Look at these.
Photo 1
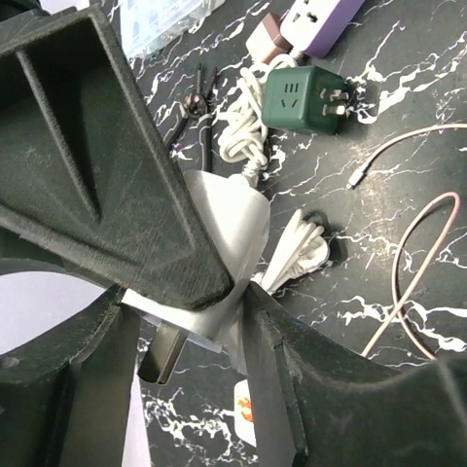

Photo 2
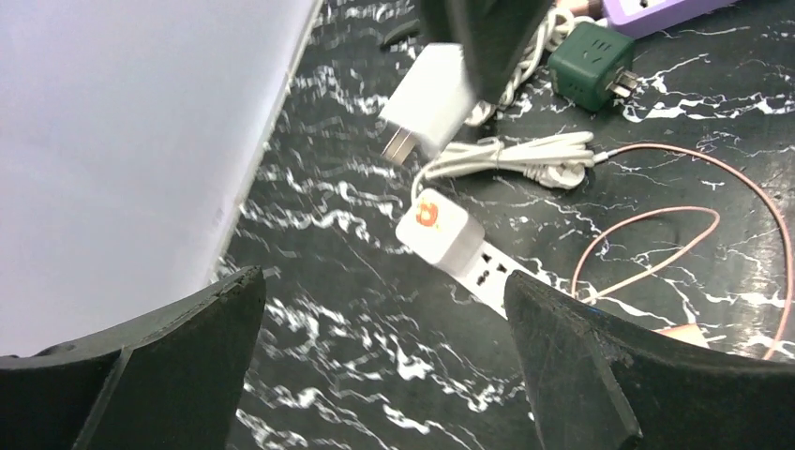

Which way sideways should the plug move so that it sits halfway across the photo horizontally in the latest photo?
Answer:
Left.
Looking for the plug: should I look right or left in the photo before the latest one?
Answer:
Right.
